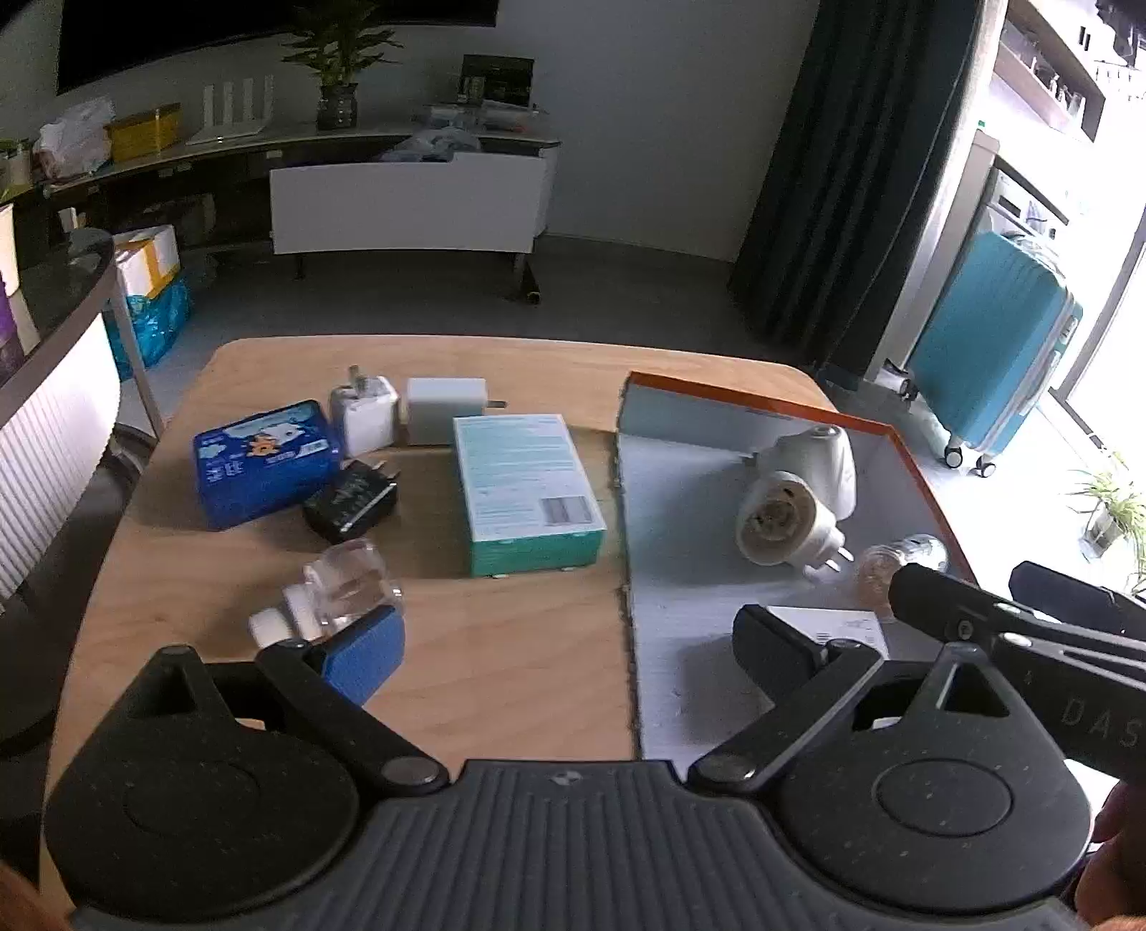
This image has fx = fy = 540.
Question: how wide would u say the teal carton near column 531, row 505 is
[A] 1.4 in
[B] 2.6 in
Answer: B

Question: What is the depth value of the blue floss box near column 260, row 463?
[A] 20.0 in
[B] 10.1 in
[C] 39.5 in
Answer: B

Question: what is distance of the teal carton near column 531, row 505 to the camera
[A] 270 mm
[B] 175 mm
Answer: A

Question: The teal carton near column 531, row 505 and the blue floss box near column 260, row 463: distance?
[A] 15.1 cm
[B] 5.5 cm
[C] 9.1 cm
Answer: A

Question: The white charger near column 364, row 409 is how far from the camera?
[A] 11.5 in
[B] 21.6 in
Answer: A

